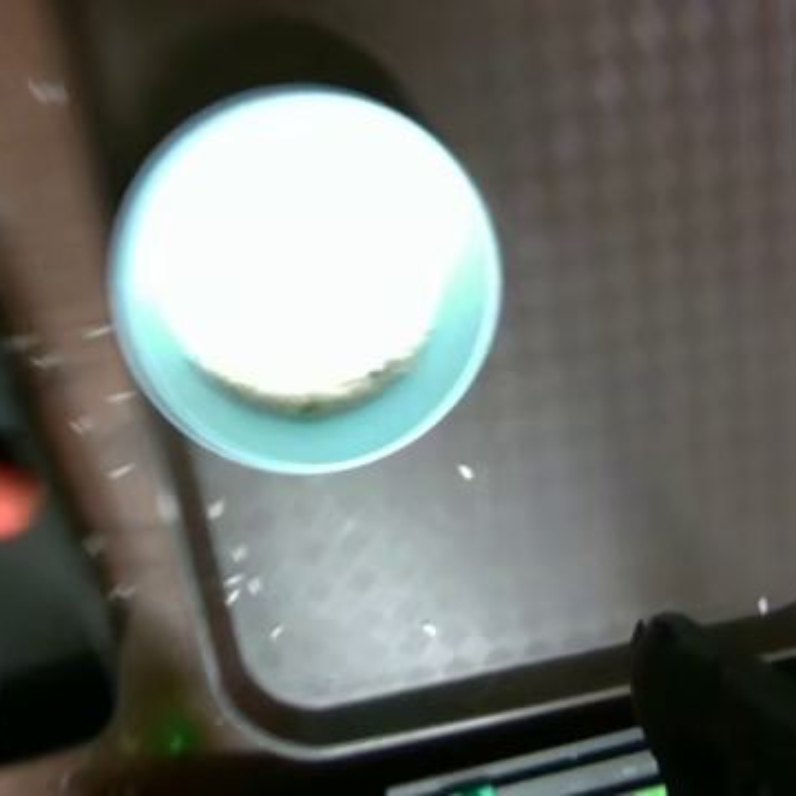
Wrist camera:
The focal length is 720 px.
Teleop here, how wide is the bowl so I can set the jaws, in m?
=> 0.125
